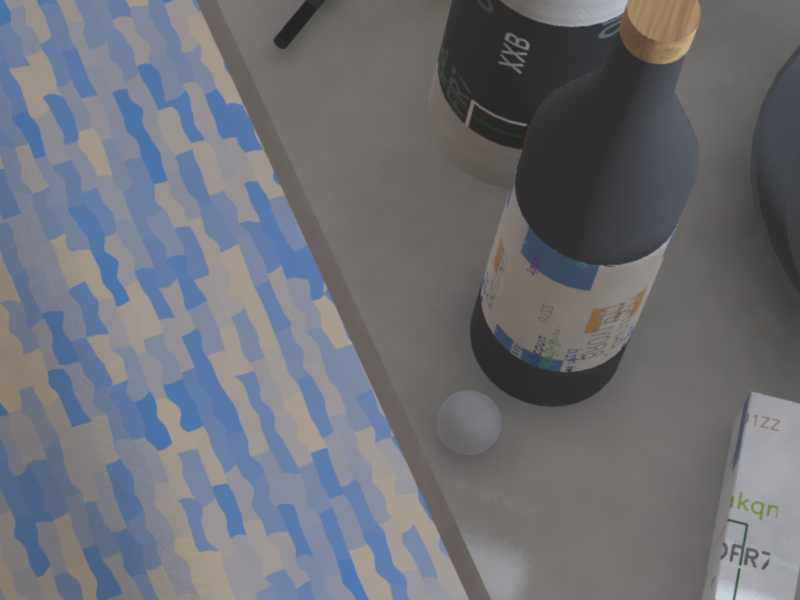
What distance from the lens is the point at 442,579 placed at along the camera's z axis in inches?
89.33

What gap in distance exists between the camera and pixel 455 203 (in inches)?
59.82

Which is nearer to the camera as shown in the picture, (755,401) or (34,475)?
(755,401)

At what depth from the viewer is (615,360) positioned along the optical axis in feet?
4.784

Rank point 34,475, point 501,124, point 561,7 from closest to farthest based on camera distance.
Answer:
point 561,7 → point 501,124 → point 34,475

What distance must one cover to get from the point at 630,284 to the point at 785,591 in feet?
0.533

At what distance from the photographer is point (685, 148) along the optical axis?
130.6 centimetres

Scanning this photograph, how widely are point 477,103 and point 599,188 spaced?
7.31 inches

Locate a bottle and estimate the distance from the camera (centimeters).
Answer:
(590, 215), 130.7 centimeters

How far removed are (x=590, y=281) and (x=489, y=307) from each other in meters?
0.091

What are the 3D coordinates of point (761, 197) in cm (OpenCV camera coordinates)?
(17.7, -5.0, 149.4)

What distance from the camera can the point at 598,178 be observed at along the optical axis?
1295 millimetres

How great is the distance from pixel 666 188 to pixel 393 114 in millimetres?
265

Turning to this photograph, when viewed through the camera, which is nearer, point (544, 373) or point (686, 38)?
point (686, 38)

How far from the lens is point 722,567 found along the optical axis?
1404 mm

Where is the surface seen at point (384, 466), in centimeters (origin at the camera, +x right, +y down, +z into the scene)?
(-1.2, 12.6, 230.4)

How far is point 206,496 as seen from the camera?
7.471 feet

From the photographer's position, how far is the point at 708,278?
1.517m
